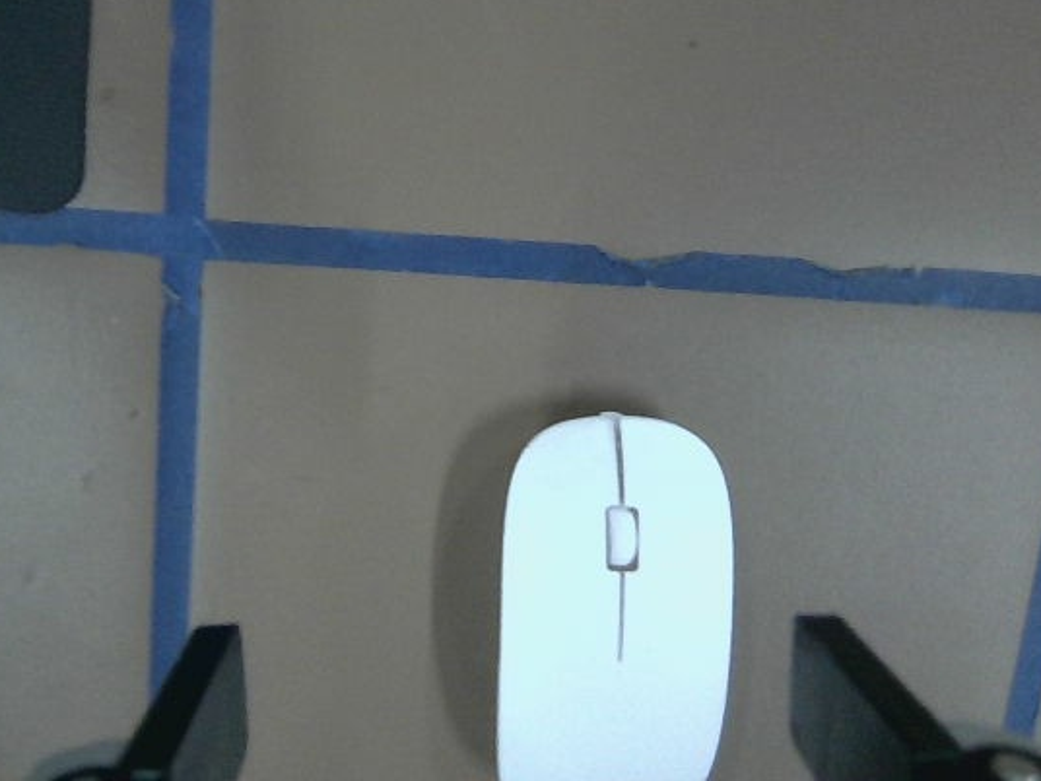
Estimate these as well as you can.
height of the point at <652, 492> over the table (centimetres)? Roughly 2.2 centimeters.
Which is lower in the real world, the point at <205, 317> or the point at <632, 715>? The point at <205, 317>.
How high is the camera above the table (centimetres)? Roughly 22.5 centimeters.
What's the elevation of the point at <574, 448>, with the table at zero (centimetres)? Roughly 1.7 centimeters.
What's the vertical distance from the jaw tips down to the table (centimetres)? Roughly 7.8 centimeters.
